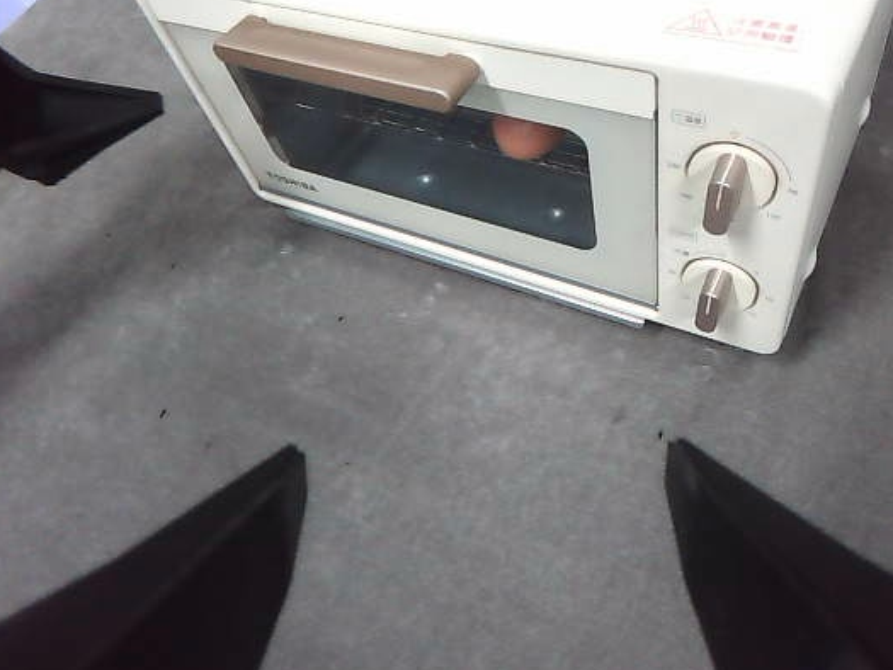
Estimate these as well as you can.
If a tape measure were stretched from the tan handle near column 420, row 80 to the toaster oven near column 582, row 94, which way would it unroll in the image, right or left? Answer: right
Explaining to a person looking back at the camera: is the toaster oven near column 582, row 94 on their right or left relative to the tan handle near column 420, row 80? Answer: left
